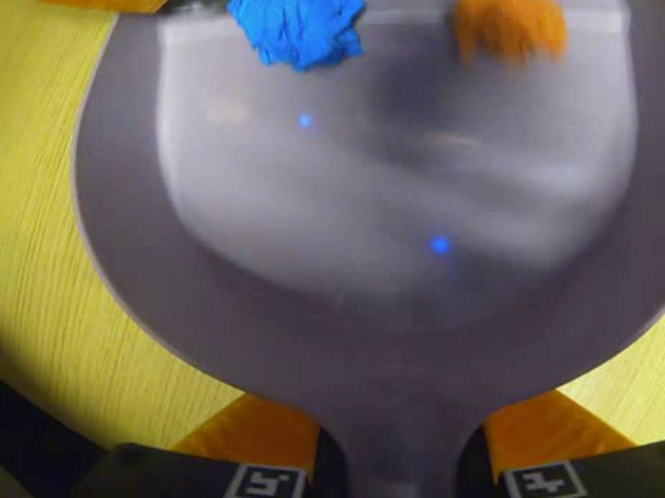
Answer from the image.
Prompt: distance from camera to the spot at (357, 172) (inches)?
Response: 6.1

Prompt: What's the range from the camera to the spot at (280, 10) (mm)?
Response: 139

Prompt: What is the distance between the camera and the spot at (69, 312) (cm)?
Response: 18.5

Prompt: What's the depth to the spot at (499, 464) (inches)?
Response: 3.4

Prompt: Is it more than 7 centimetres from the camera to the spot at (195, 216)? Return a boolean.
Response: true

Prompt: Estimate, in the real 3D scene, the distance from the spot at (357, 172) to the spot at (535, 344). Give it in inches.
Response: 3.4

